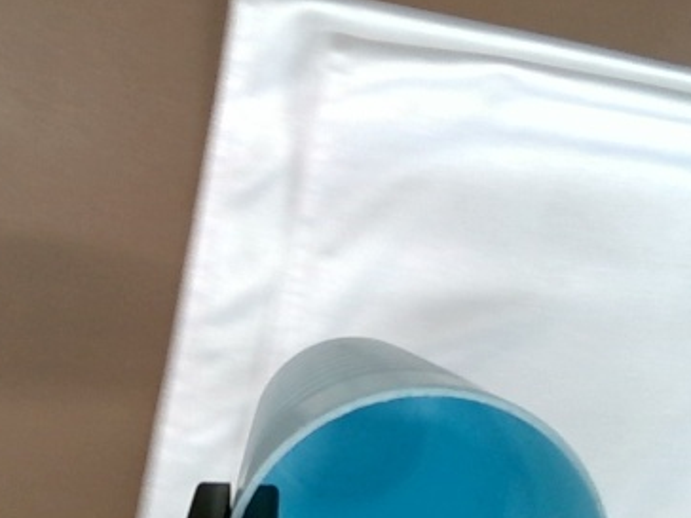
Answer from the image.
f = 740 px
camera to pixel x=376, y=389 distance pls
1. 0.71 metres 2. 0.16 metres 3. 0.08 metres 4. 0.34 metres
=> 2. 0.16 metres
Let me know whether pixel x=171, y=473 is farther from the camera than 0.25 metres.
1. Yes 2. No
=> 1. Yes
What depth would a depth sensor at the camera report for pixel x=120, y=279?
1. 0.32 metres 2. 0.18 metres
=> 1. 0.32 metres
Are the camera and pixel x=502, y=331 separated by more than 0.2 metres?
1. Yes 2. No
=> 1. Yes
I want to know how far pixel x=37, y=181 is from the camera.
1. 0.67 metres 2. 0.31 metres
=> 2. 0.31 metres
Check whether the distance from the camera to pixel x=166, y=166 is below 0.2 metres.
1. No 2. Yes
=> 1. No
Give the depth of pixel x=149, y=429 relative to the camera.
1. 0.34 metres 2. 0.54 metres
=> 1. 0.34 metres
